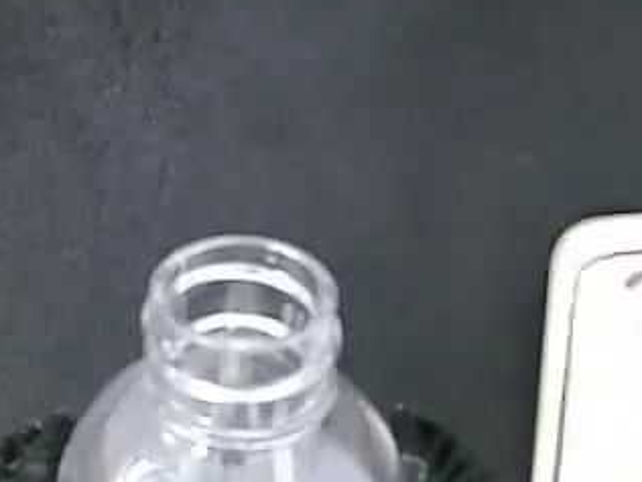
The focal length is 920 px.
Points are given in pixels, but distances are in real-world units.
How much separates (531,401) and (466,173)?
0.055m

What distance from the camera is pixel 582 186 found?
0.609 feet

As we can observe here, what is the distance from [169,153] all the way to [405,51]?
4.8 cm

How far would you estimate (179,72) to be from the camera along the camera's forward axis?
0.174 meters

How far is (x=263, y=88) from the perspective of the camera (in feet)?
0.576

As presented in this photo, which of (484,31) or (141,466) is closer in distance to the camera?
(141,466)

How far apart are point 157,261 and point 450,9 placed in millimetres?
73

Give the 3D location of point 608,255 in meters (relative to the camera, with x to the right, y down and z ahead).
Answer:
(0.055, 0.003, 0.188)

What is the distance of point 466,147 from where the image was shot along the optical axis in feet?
0.598

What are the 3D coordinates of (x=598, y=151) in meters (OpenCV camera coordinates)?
(0.051, -0.016, 0.183)

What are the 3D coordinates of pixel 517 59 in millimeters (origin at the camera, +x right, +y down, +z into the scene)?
(35, -32, 176)

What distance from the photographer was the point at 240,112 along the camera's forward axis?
17.7cm

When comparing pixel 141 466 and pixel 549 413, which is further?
pixel 549 413

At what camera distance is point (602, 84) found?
0.585ft

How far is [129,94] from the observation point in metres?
0.174

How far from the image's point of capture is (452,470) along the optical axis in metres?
0.118

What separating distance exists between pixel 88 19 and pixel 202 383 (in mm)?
92

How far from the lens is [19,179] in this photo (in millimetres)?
179

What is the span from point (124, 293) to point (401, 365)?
61mm

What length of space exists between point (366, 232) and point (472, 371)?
4.0 cm
